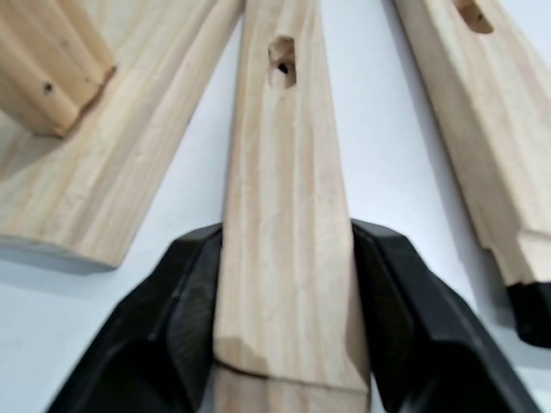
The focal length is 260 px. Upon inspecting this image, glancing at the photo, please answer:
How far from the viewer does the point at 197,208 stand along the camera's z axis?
3.88 inches

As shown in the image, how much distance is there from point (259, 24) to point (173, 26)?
1.59 inches

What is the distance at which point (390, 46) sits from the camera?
139 millimetres

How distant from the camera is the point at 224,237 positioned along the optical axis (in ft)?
0.27

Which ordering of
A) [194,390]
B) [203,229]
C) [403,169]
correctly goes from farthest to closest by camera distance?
[403,169] > [203,229] > [194,390]

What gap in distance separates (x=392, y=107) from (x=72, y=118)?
124 millimetres

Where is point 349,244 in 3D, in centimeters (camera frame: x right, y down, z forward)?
(2.1, 0.8, 7.7)

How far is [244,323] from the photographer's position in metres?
0.07

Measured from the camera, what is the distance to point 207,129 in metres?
0.12

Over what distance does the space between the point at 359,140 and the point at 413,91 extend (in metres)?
0.04

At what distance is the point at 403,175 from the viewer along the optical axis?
10.6cm

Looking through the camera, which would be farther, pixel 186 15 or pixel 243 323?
pixel 186 15

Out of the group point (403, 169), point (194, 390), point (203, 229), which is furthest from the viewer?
point (403, 169)

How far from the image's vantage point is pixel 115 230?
8.6 cm

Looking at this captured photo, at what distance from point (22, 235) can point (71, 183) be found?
1.8cm

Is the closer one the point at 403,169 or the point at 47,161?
the point at 47,161

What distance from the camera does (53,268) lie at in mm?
88

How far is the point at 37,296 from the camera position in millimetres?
84

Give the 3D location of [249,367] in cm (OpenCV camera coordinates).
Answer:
(-0.7, 3.7, 6.5)

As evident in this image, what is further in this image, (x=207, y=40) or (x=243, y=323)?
(x=207, y=40)

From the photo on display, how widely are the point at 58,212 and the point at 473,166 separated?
135mm

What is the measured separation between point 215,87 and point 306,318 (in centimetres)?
11.3

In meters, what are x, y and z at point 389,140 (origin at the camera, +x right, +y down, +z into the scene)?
(0.048, -0.034, 0.114)
